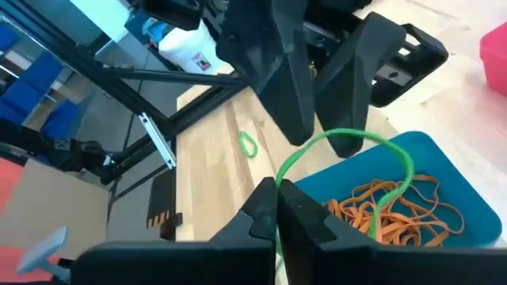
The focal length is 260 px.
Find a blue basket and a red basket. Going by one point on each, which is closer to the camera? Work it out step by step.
Blue basket: at (329, 185), depth ≈ 33.2 cm
Red basket: at (493, 42), depth ≈ 29.4 cm
Comparison: 29.4 < 33.2
Closer to the camera: red basket
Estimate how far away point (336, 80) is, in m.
0.14
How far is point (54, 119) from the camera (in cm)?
352.7
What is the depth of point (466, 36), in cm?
38.3
